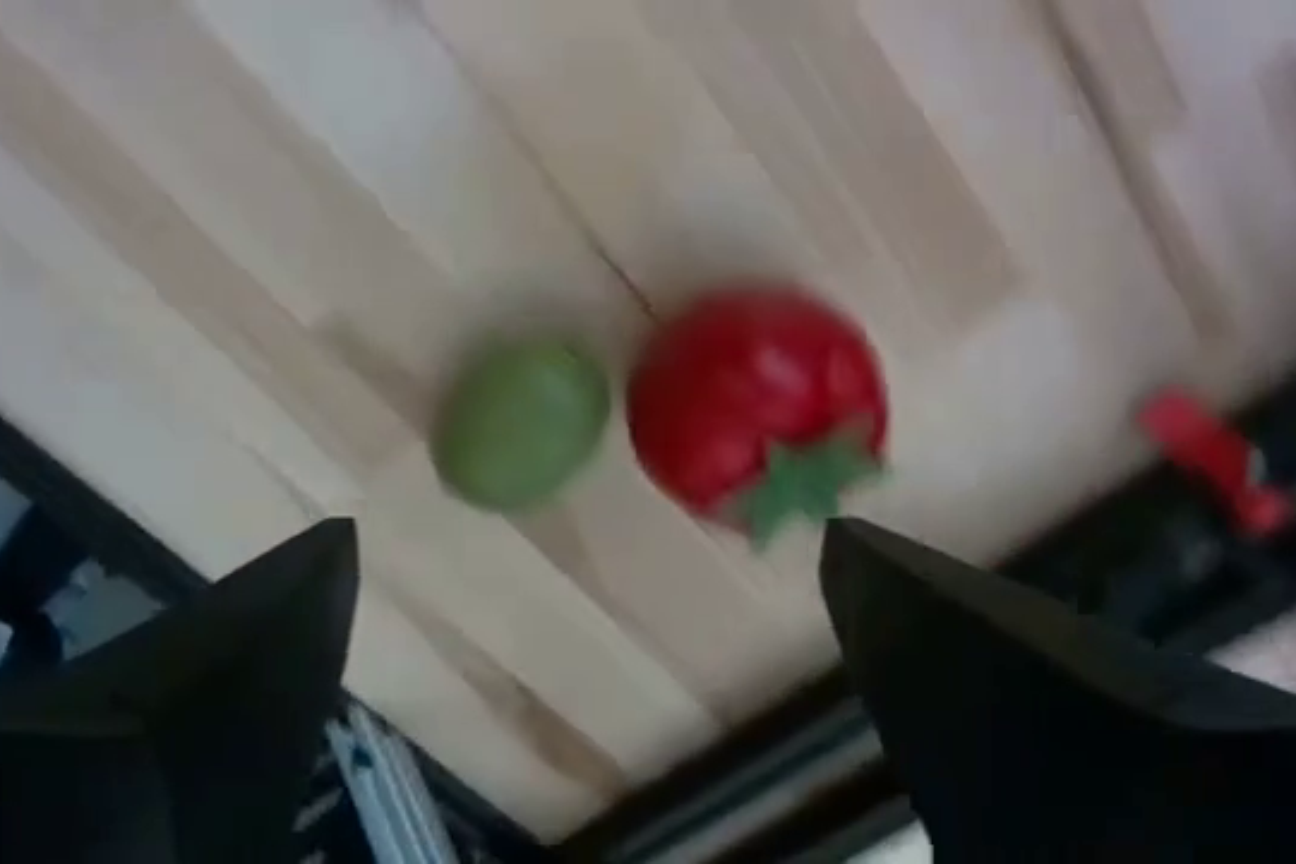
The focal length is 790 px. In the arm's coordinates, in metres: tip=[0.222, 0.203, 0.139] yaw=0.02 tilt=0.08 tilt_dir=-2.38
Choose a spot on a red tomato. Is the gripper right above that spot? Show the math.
Red tomato: at (757, 406)
Where the gripper would land: (602, 297)
Error right in the image ≈ 0.039 m
Error up in the image ≈ -0.013 m
Image right, in the arm's axes = (cos(yaw), sin(yaw)) = (cos(0.02), sin(0.02)) = (1.000, 0.020)
Image up, in the arm's axes = (-sin(yaw), cos(yaw)) = (-0.020, 1.000)
Move = error right × image right + error up × image up = 0.039 × (1.000, 0.020) + (-0.013) × (-0.020, 1.000) = (0.039, -0.012) m
New position = tip + move = (0.222, 0.203) + (0.039, -0.012) = (0.261, 0.191) m
Distance to move = √(0.039² + (-0.012)²) = 0.041 m
Lined up (within 0.02 m)? 0.041 ≥ 0.02, so no
